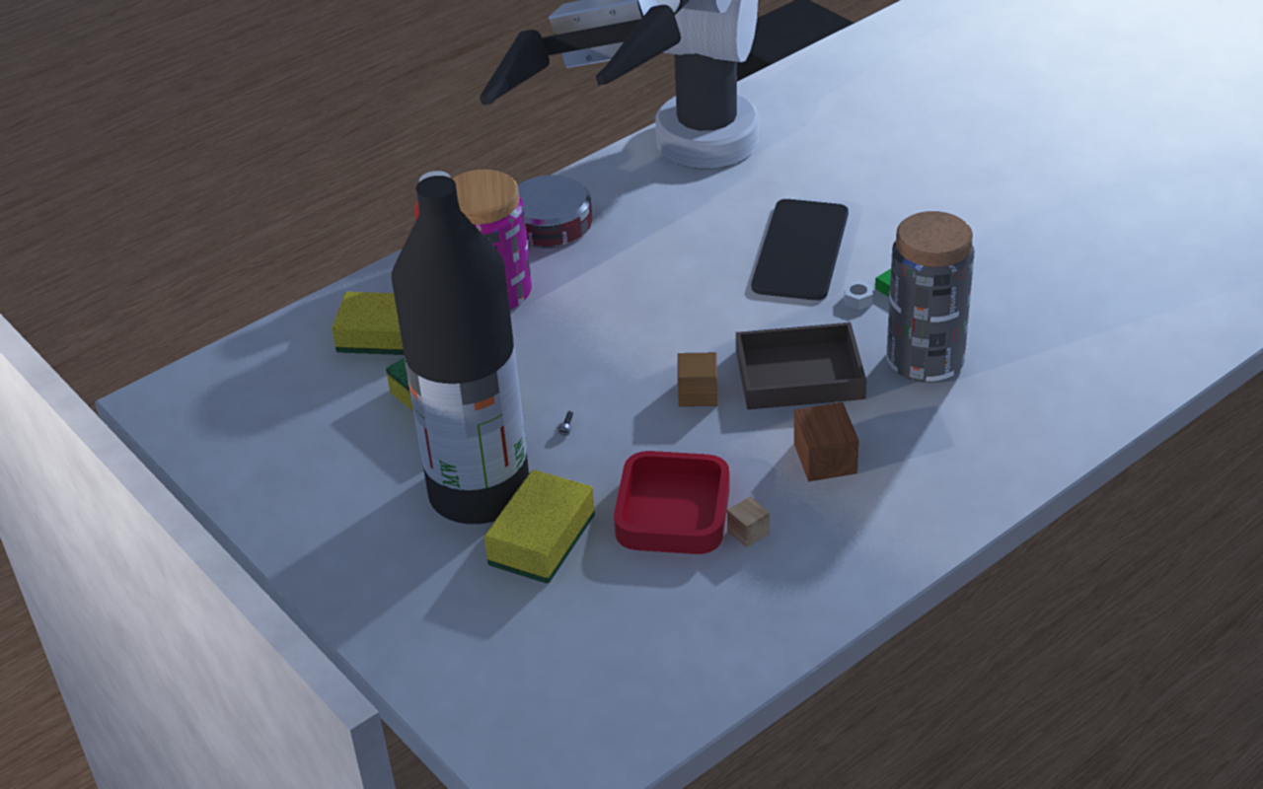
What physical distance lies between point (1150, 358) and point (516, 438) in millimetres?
585

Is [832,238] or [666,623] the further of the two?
[832,238]

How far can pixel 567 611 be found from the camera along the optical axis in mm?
1459

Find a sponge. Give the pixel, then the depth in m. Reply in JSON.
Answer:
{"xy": [540, 526], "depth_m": 1.485}

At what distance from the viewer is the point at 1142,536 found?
8.527 feet

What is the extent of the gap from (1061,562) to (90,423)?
1.640 metres

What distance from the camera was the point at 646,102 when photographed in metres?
3.529

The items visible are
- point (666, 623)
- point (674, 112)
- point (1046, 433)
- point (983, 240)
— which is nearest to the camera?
point (666, 623)

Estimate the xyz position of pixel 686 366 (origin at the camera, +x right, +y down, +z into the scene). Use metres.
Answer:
(0.048, -0.025, 1.626)

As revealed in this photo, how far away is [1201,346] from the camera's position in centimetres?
166.5

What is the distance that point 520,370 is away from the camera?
1.687m

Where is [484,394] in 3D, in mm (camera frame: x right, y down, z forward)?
(-116, 0, 1451)

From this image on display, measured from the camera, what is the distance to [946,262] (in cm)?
155.6

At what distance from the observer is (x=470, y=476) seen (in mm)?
1502

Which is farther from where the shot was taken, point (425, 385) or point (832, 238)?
point (832, 238)

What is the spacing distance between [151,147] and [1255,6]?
213.5 centimetres

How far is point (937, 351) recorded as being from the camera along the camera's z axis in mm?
1616

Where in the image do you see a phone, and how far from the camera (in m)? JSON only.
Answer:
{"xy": [800, 250], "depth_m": 1.791}

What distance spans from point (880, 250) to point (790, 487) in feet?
1.140
